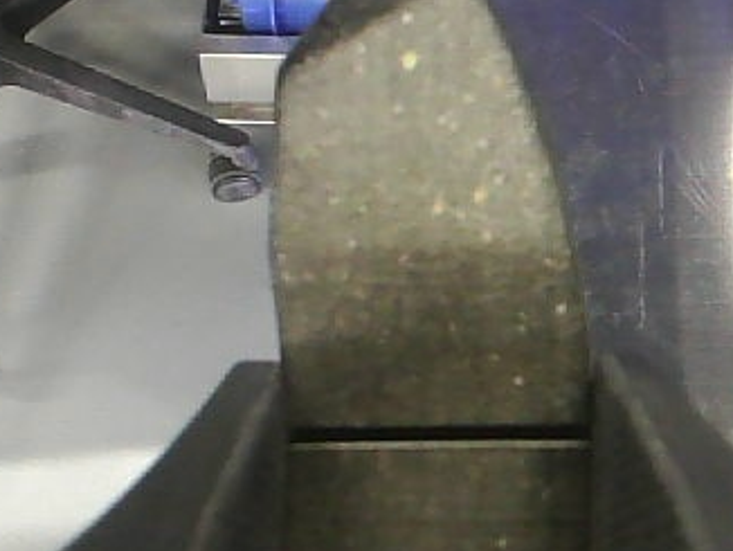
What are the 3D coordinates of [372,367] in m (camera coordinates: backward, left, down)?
(-0.113, -0.001, 0.009)

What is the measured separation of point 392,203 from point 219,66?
83.4 cm

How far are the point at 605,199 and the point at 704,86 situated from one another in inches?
1.99

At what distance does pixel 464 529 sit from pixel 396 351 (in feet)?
0.061

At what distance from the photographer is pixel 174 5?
4.533 ft

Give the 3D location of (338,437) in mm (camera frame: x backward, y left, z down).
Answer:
(-113, 3, 16)

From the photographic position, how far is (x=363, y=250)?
0.113 metres

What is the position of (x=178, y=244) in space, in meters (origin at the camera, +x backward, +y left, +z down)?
(-1.187, 0.196, -0.034)

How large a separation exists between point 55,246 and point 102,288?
7.7 cm

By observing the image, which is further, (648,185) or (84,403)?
(84,403)

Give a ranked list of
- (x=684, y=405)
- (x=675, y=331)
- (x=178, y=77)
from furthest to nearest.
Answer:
(x=178, y=77), (x=675, y=331), (x=684, y=405)

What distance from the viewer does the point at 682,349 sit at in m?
0.305

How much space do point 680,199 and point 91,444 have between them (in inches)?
34.95

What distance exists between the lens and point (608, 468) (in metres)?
0.111

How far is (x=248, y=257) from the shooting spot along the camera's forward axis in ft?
3.840

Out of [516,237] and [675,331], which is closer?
[516,237]

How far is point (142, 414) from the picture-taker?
1.121 meters

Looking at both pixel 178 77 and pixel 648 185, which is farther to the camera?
pixel 178 77

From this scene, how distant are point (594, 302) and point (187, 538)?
24.1 cm

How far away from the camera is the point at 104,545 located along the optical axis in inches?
3.41

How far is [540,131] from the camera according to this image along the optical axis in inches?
4.50

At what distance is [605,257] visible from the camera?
0.319m

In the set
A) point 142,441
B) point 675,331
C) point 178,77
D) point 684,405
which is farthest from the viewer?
point 178,77
